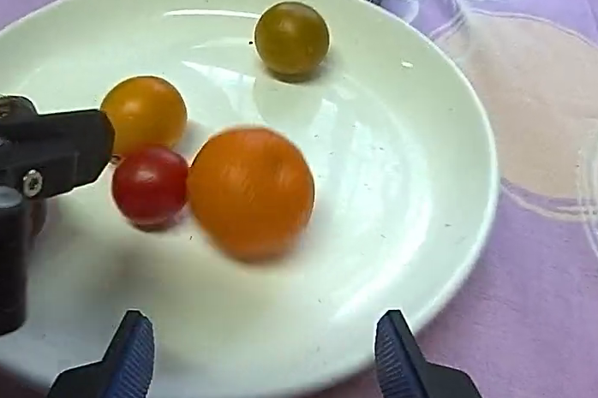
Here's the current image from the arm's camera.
Looking at the picture, what's the actual width of the orange fruit at <251, 187>?
1.8 in
Which one's nearer, the orange fruit at <251, 187> or the white plate?
the orange fruit
Please give distance of the orange fruit at <251, 187> from the white plate at <389, 126>.
3.9 in
